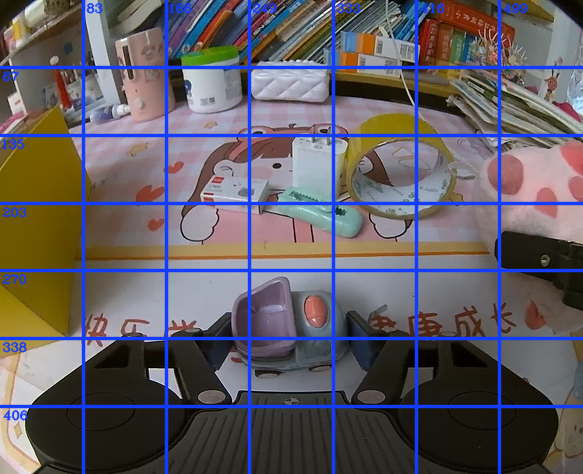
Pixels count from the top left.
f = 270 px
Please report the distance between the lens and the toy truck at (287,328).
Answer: 4.5 in
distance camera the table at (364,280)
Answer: 7.3 in
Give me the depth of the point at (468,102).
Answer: 12.8 in
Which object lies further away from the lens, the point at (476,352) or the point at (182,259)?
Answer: the point at (182,259)
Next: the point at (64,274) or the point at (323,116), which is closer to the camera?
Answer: the point at (64,274)
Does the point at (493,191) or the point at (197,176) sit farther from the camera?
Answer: the point at (197,176)
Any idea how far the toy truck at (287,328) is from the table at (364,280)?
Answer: 3.5 in
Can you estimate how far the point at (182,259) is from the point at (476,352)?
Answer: 7.7 in
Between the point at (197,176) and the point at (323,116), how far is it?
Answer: 8.2 in
